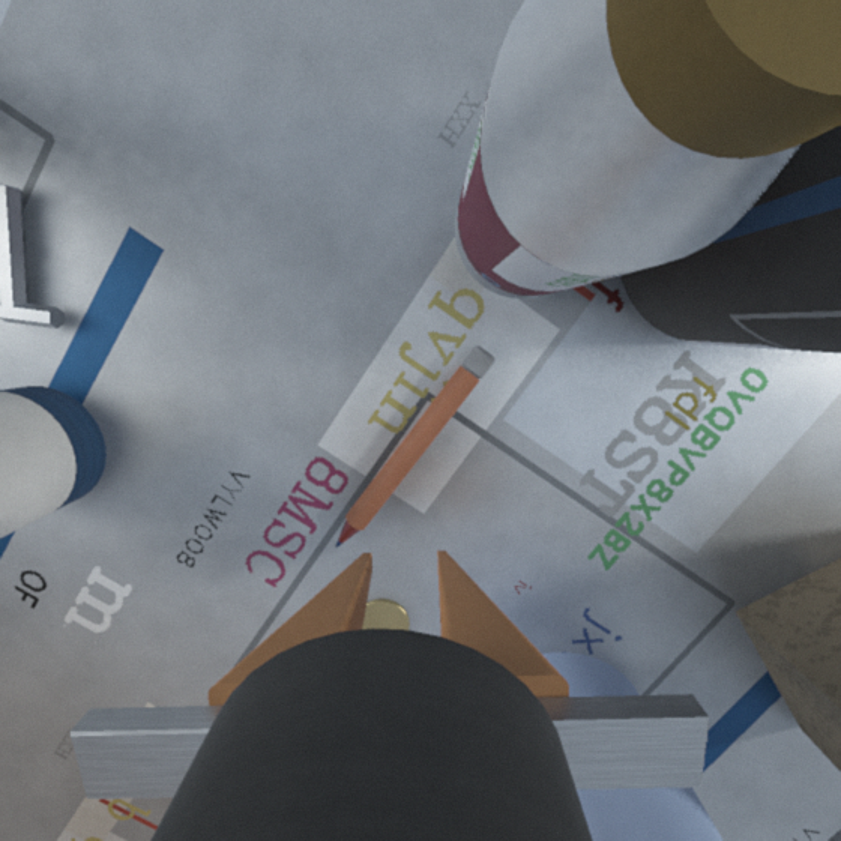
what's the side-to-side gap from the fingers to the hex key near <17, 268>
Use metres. left by 0.129 metres
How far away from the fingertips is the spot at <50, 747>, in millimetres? 190 millimetres
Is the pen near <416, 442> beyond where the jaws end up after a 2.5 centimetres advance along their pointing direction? no
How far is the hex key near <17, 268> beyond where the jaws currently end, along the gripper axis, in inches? 0.7 inches
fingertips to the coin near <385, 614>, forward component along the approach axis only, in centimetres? 1.9 centimetres
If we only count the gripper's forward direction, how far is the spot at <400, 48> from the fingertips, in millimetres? 24 millimetres
